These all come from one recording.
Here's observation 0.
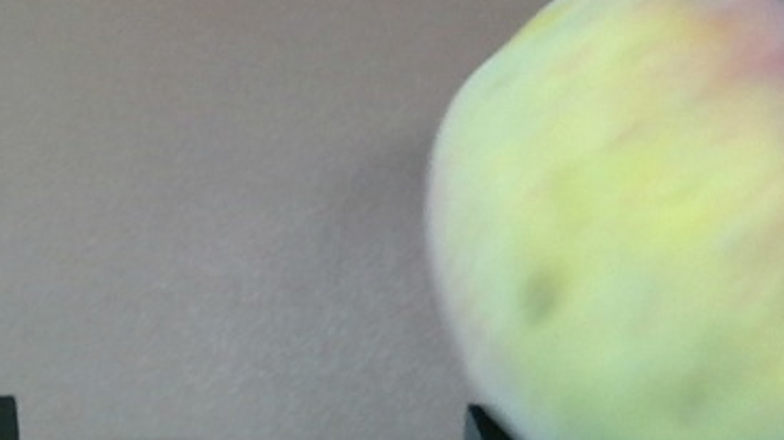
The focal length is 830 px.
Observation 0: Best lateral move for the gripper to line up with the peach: right.
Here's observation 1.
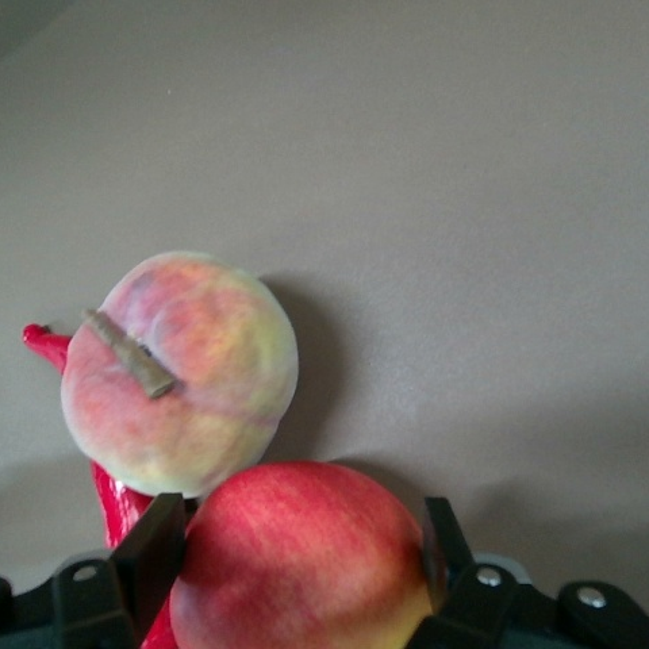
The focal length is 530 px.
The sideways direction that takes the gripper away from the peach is right.
